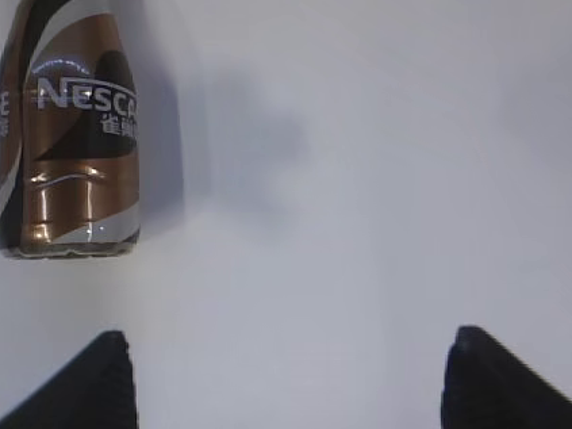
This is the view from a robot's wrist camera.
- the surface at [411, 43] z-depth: 13 in
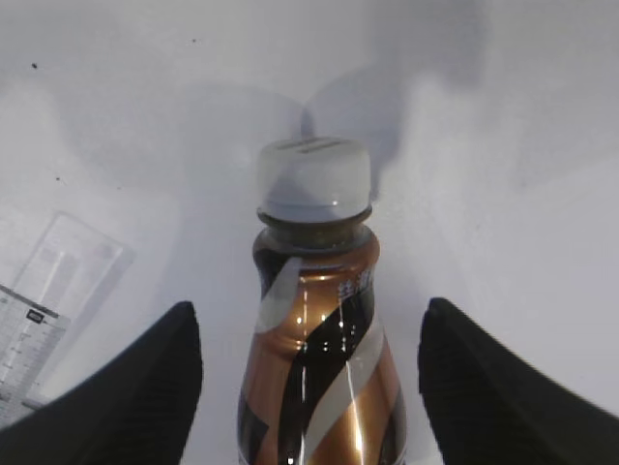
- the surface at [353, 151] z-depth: 5 in
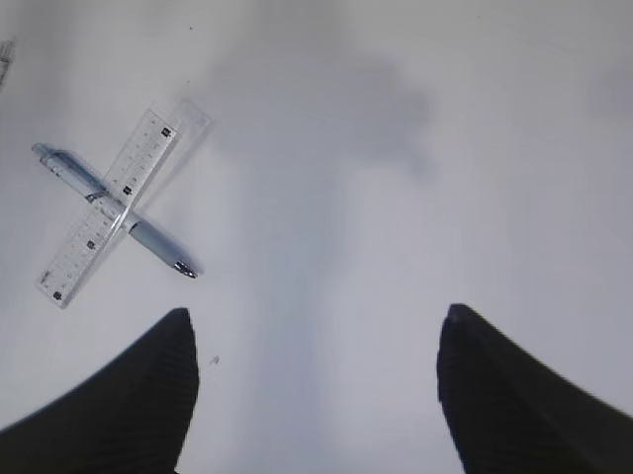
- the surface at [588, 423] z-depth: 3 in
